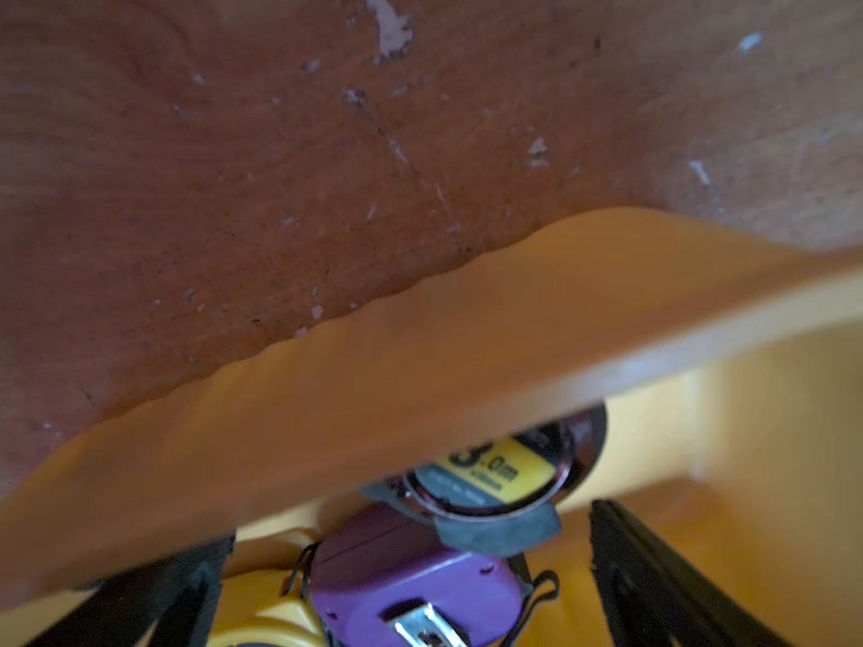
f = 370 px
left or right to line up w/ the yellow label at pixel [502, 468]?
Right.
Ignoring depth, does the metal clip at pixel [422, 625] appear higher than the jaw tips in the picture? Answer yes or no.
No.
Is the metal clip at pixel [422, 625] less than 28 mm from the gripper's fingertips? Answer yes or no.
No.
